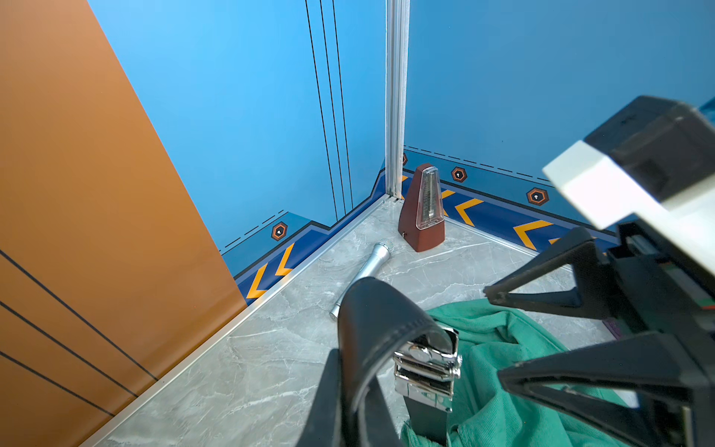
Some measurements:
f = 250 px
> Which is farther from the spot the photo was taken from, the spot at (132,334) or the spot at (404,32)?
The spot at (404,32).
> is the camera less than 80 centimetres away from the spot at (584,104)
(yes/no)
Yes.
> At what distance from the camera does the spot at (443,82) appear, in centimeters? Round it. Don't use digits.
Sixty-five centimetres.
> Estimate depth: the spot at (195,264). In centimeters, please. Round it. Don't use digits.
Forty-eight centimetres.
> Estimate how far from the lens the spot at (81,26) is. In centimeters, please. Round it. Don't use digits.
Twenty-eight centimetres.
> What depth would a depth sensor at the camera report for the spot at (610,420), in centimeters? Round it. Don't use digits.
Thirteen centimetres.
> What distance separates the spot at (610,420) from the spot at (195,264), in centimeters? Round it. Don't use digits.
Fifty-five centimetres.
